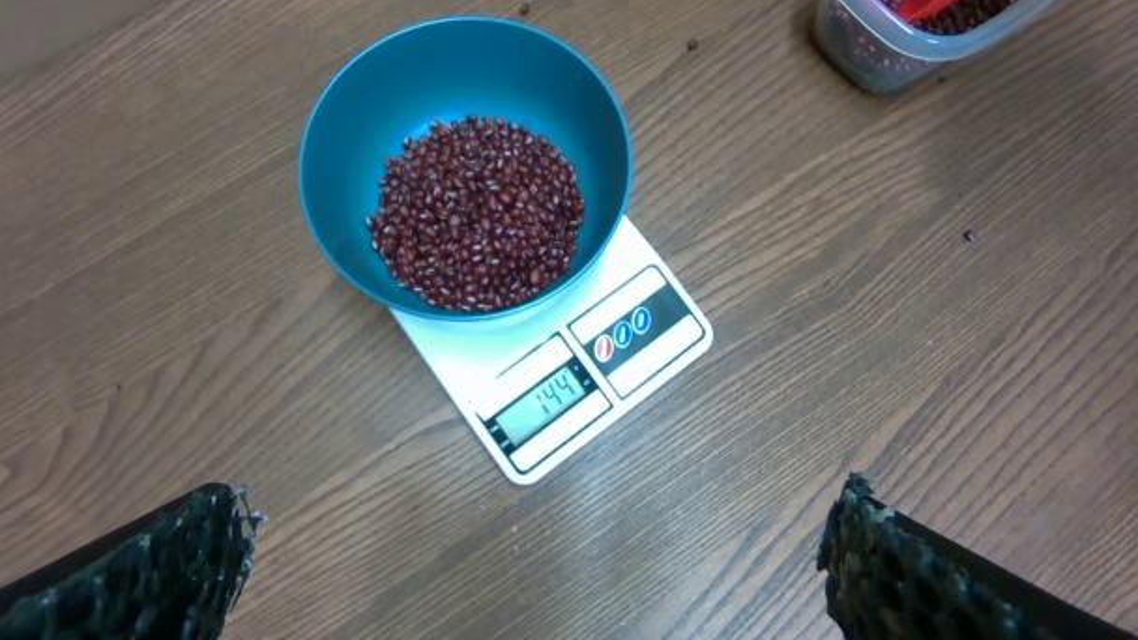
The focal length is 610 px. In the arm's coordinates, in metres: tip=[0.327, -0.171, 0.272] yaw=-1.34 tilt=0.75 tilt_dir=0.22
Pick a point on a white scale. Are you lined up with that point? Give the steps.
White scale: pixel (545, 371)
Where the gripper would land if lowered vertically: (533, 495)
Gap right in the image ≈ 0.007 m
Gap up in the image ≈ 0.071 m
Image right, in the arm's axes = (cos(yaw), sin(yaw)) = (cos(-1.34), sin(-1.34)) = (0.229, -0.973)
Image up, in the arm's axes = (-sin(yaw), cos(yaw)) = (0.973, 0.229)
Move = gap right × image right + gap up × image up = 0.007 × (0.229, -0.973) + 0.071 × (0.973, 0.229) = (0.071, 0.009) m
Target = tip + move = (0.327, -0.171) + (0.071, 0.009) = (0.398, -0.162) m
Length of the move = √(0.071² + 0.009²) = 0.072 m
Lined up (within 0.02 m)? 0.072 ≥ 0.02, so no
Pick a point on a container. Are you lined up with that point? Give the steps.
Container: pixel (882, 51)
Where the gripper would land if lowered vertically: (533, 495)
Gap right in the image ≈ 0.217 m
Gap up in the image ≈ 0.269 m
Image right, in the arm's axes = (cos(yaw), sin(yaw)) = (cos(-1.34), sin(-1.34)) = (0.229, -0.973)
Image up, in the arm's axes = (-sin(yaw), cos(yaw)) = (0.973, 0.229)
Move = gap right × image right + gap up × image up = 0.217 × (0.229, -0.973) + 0.269 × (0.973, 0.229) = (0.311, -0.150) m
Target = tip + move = (0.327, -0.171) + (0.311, -0.150) = (0.638, -0.321) m
Length of the move = √(0.311² + (-0.150)²) = 0.345 m
Lined up (within 0.02 m)? 0.345 ≥ 0.02, so no
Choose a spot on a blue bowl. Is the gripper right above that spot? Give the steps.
Blue bowl: pixel (457, 68)
Where the gripper would land if lowered vertically: (533, 495)
Gap right in the image ≈ -0.046 m
Gap up in the image ≈ 0.236 m
Image right, in the arm's axes = (cos(yaw), sin(yaw)) = (cos(-1.34), sin(-1.34)) = (0.229, -0.973)
Image up, in the arm's axes = (-sin(yaw), cos(yaw)) = (0.973, 0.229)
Move = gap right × image right + gap up × image up = -0.046 × (0.229, -0.973) + 0.236 × (0.973, 0.229) = (0.219, 0.099) m
Target = tip + move = (0.327, -0.171) + (0.219, 0.099) = (0.546, -0.072) m
Length of the move = √(0.219² + 0.099²) = 0.240 m
Lined up (within 0.02 m)? 0.240 ≥ 0.02, so no
